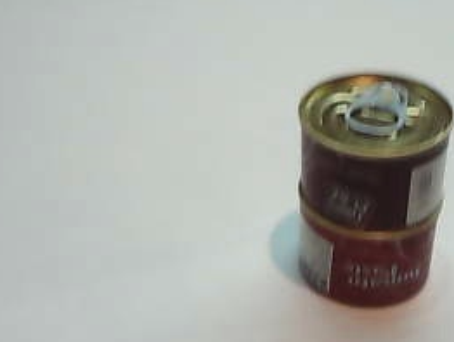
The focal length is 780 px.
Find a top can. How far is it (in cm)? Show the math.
Location: (371, 113)
Opposite edges: (300, 116), (451, 116)
Size in the image = 451 - 300 = 151 px
Physical size ≈ 5.2 cm
Depth = focal length * physical size / size in the image = 780 * 5.2 / 151 = 26.9 cm
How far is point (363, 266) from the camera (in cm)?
28.1
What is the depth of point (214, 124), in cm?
39.7
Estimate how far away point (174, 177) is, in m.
0.36
